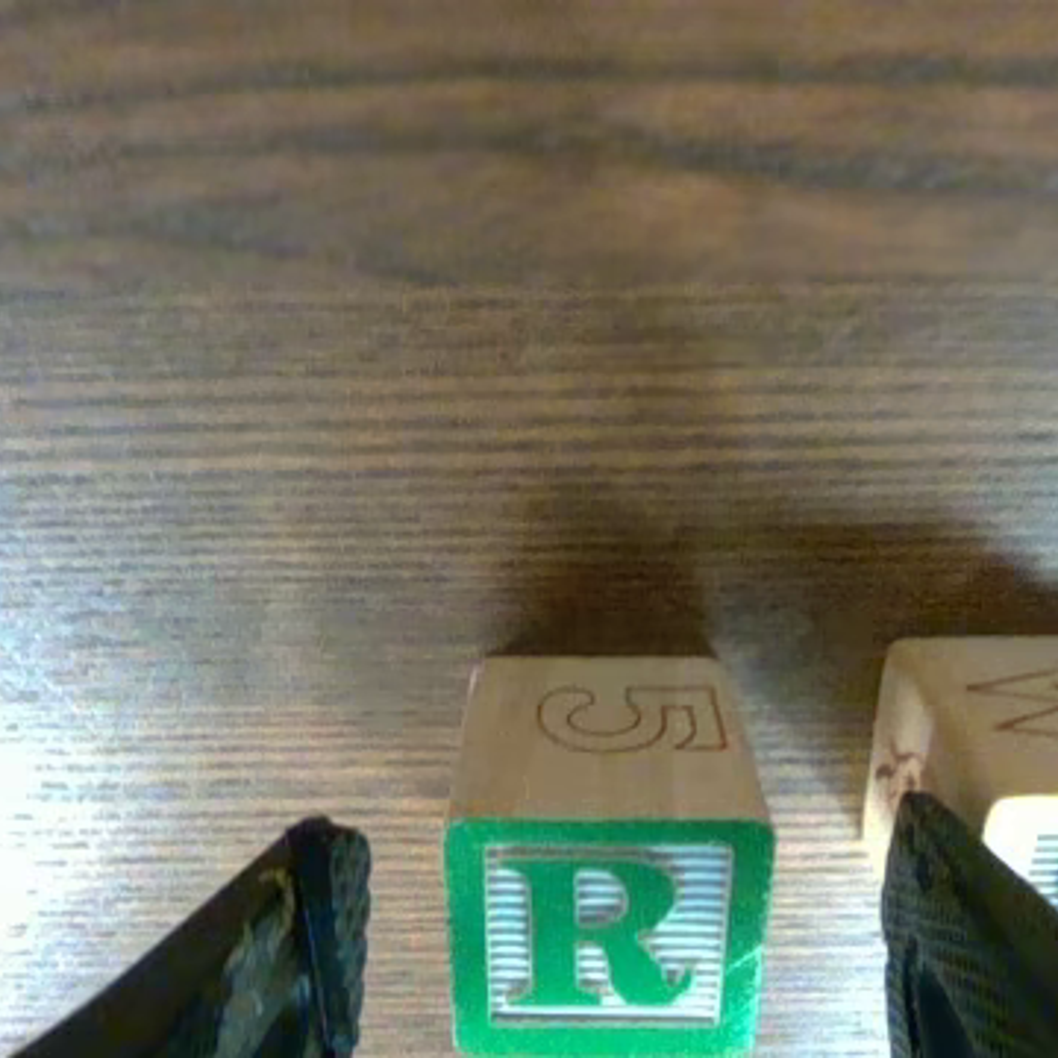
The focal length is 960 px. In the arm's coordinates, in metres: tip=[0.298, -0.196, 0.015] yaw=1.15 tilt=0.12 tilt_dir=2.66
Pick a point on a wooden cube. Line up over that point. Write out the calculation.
Wooden cube: at (606, 821)
Spot straight below the gripper: (582, 867)
Gap right in the image ≈ 0.002 m
Gap up in the image ≈ 0.010 m
Image right, in the arm's axes = (cos(yaw), sin(yaw)) = (cos(1.15), sin(1.15)) = (0.408, 0.913)
Image up, in the arm's axes = (-sin(yaw), cos(yaw)) = (-0.913, 0.408)
Move = gap right × image right + gap up × image up = 0.002 × (0.408, 0.913) + 0.010 × (-0.913, 0.408) = (-0.008, 0.006) m
Target = tip + move = (0.298, -0.196) + (-0.008, 0.006) = (0.290, -0.190) m
Length of the move = √((-0.008)² + 0.006²) = 0.010 m
Lined up already (within 0.02 m)? 0.010 < 0.02, so yes
